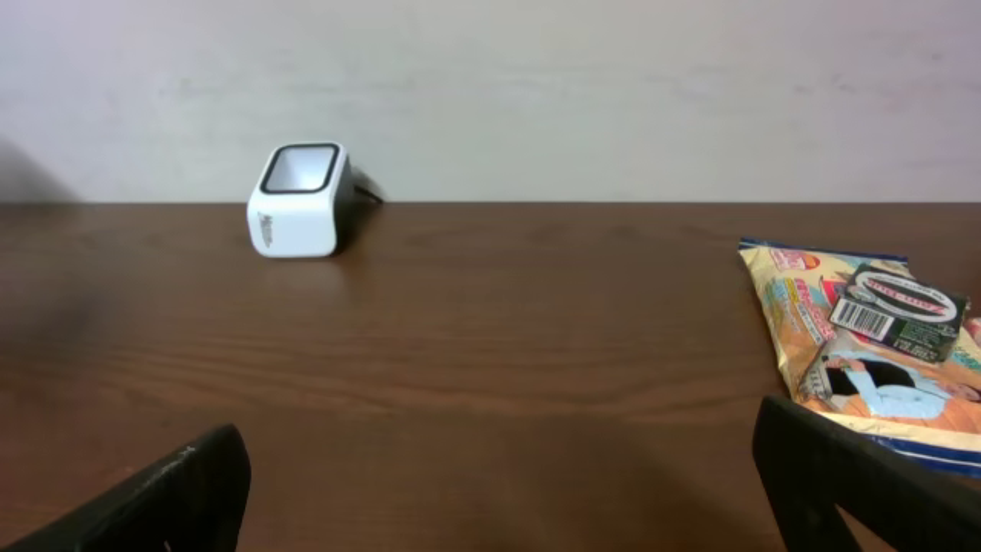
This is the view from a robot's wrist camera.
<question>Is the scanner at (299,200) on the gripper's right or left side?
Options: left | right</question>
<answer>left</answer>
<question>Compared with the jaws, is the barcode label at (874,319) on the left or the right?
Options: right | left</question>
<answer>right</answer>
<question>Is the barcode label at (874,319) beyond where the jaws end up after a 11 cm advance along their pointing direction?
Options: Yes | No</question>
<answer>Yes</answer>
